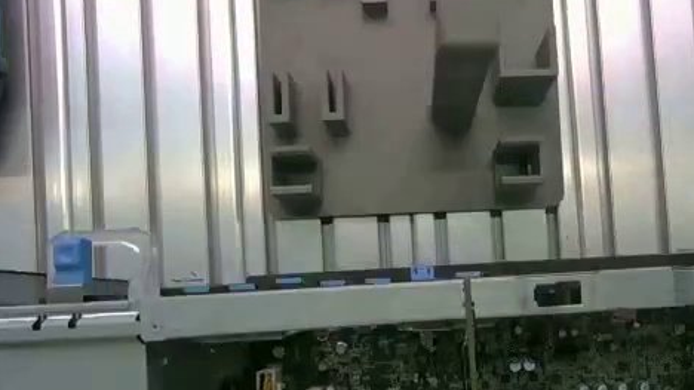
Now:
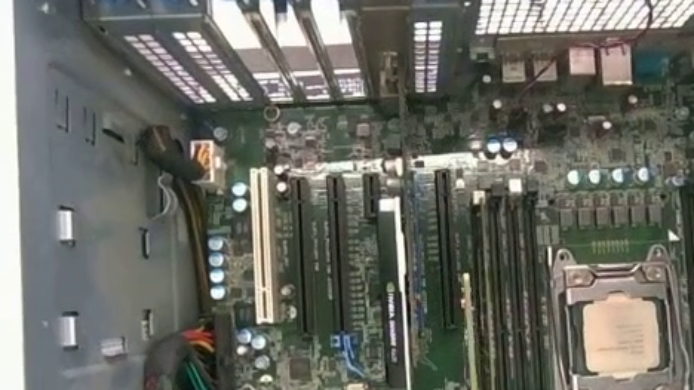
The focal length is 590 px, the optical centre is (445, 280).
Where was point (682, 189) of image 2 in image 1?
out of view
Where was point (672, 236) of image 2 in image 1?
out of view
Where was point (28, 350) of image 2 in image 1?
out of view
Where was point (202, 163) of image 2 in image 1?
out of view
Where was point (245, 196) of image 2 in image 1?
out of view
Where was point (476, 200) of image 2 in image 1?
out of view
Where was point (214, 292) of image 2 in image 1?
out of view
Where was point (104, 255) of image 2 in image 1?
out of view
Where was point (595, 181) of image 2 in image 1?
out of view
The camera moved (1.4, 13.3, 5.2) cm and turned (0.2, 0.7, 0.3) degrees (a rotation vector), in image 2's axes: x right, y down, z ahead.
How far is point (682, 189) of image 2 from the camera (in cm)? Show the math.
In image 1: out of view, so can't triangulate
Depth ≈ 34.3 cm
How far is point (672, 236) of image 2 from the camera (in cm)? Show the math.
In image 1: out of view, so can't triangulate
Depth ≈ 34.4 cm
